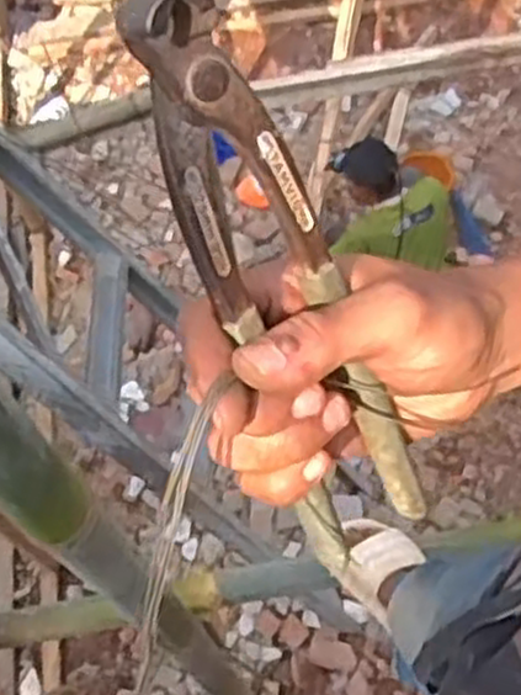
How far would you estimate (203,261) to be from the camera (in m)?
0.28

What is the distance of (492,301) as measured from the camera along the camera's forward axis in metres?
0.34

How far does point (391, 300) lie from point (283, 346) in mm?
40

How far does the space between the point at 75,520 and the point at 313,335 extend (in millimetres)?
602

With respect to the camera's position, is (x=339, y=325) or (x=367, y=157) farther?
(x=367, y=157)

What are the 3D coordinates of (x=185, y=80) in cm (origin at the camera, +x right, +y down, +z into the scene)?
(-2.0, -7.3, 24.9)

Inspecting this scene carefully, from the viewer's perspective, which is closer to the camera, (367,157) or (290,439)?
(290,439)

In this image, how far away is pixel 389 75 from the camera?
188.7 cm

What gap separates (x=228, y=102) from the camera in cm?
26.0

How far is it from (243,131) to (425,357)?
97 mm

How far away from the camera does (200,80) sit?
25.0 centimetres

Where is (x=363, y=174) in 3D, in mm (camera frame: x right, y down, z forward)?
(327, -548, 2888)

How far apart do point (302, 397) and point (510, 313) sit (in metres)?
0.10

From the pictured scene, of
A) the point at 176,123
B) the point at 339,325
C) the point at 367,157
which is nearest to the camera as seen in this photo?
the point at 176,123

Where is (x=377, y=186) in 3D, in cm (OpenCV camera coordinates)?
(37.1, -51.2, 290.2)

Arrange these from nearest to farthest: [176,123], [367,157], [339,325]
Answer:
1. [176,123]
2. [339,325]
3. [367,157]

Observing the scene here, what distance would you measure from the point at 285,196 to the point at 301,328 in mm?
41

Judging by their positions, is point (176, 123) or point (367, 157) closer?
point (176, 123)

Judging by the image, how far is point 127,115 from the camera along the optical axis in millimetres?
1814

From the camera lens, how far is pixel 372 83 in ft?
6.27

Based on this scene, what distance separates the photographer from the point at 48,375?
162.4 centimetres

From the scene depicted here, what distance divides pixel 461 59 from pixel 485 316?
66.21 inches

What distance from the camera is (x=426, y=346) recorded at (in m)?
0.30
